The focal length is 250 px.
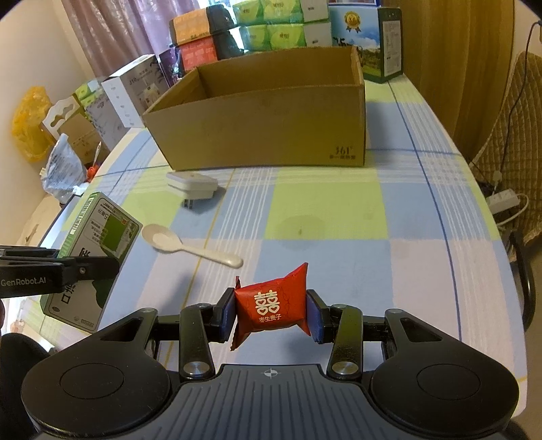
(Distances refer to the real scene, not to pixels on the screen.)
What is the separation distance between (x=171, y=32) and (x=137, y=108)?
0.24 m

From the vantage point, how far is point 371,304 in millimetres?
230

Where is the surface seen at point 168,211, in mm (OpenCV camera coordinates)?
(-160, -36, 378)

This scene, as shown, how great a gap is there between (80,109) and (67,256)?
1.59 m

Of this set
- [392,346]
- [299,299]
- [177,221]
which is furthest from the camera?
[177,221]

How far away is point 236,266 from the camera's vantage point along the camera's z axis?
0.947 ft

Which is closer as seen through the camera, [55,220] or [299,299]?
[299,299]

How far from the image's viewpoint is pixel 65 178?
0.95m

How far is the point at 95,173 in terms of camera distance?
1.00 meters

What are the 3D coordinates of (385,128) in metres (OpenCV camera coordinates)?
(0.206, -0.189, 0.394)

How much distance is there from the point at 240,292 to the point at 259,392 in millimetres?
87

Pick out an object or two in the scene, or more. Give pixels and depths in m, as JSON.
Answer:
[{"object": "white plug adapter", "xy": [190, 185], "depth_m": 0.323}, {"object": "white spoon", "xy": [165, 239], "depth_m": 0.332}, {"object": "red sweet packet", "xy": [271, 303], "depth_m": 0.131}]

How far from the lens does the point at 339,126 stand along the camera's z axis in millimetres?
298

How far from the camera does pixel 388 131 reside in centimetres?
38.9

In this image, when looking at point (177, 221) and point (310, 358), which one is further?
point (177, 221)

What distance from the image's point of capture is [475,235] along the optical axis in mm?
241

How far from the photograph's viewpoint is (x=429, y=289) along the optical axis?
223 mm

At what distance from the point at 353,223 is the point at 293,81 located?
13.32 inches
